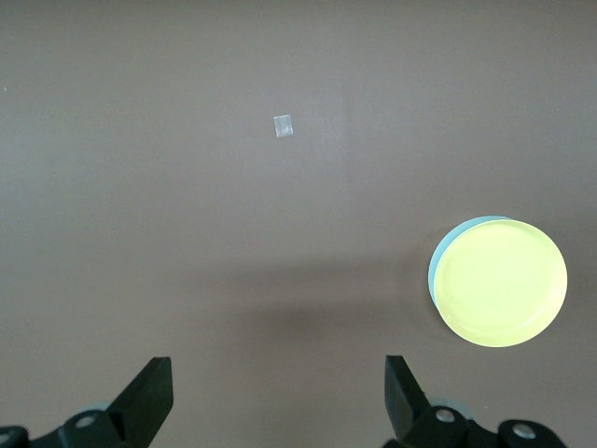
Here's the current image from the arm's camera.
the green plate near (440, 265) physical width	18 centimeters.
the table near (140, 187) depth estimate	54 centimeters.
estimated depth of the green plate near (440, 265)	52 centimeters.
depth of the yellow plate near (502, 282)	52 centimeters.
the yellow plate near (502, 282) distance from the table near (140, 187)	55 centimeters.
